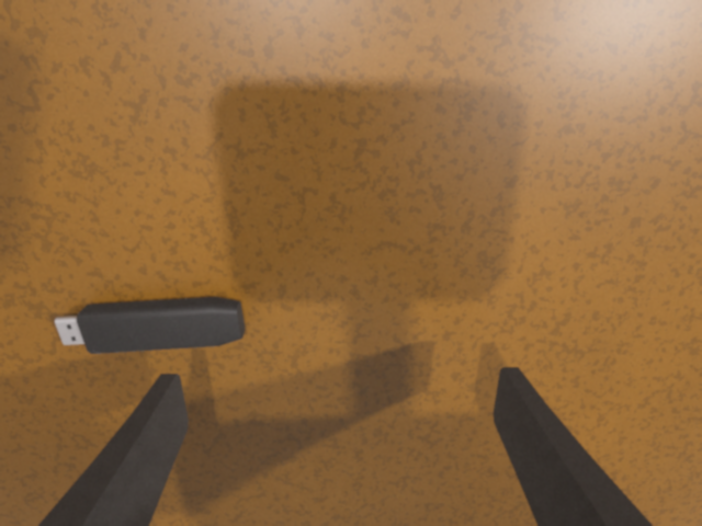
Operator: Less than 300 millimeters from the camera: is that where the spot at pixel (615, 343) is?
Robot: Yep
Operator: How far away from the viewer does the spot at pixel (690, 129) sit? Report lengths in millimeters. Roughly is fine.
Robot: Approx. 100 millimeters
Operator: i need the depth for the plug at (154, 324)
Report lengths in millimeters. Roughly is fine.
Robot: Approx. 107 millimeters
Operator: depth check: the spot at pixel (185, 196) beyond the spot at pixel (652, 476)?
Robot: Nope
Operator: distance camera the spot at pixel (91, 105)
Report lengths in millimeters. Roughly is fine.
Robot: Approx. 92 millimeters
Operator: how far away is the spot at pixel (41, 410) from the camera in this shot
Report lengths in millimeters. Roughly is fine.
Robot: Approx. 126 millimeters
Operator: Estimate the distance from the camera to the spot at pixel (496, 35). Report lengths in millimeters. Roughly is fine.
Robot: Approx. 90 millimeters
